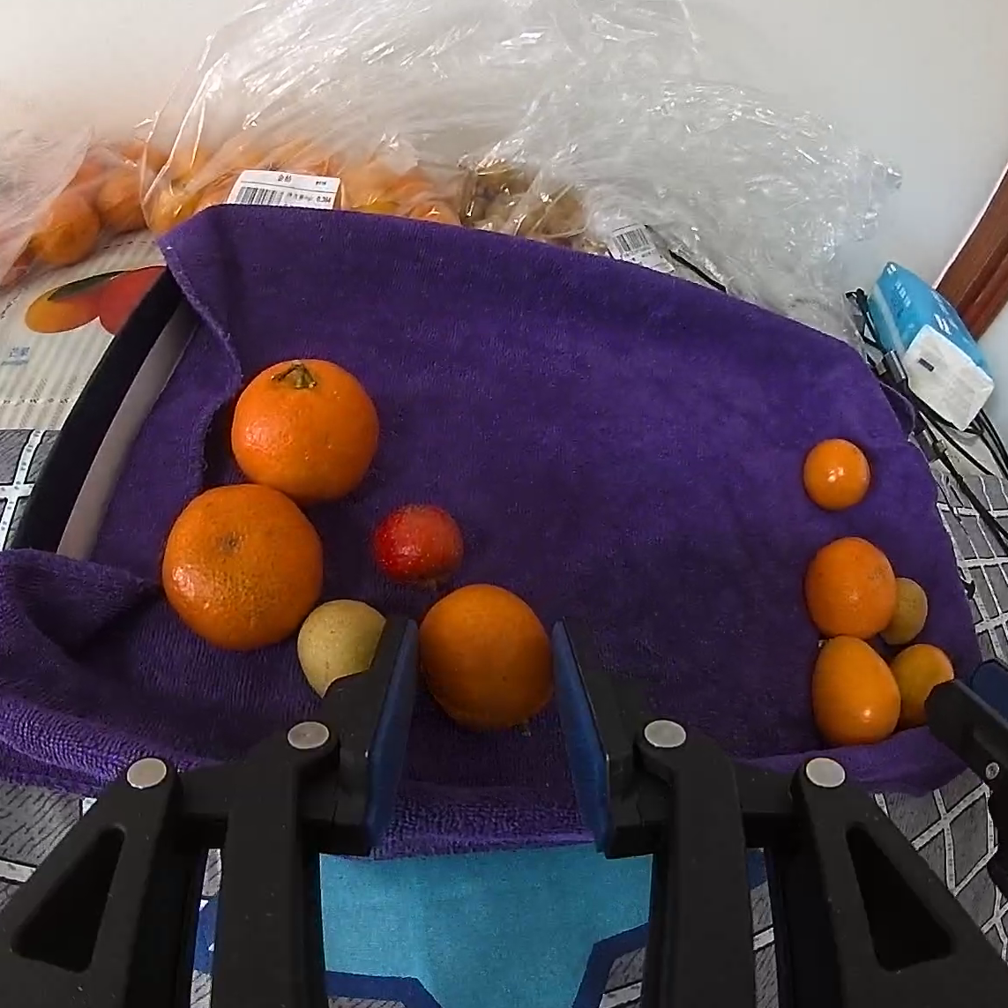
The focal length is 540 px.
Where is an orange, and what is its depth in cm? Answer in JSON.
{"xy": [484, 656], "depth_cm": 11.5}
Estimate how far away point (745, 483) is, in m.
0.20
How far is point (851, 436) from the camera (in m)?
0.22
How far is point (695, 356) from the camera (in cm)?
23.4
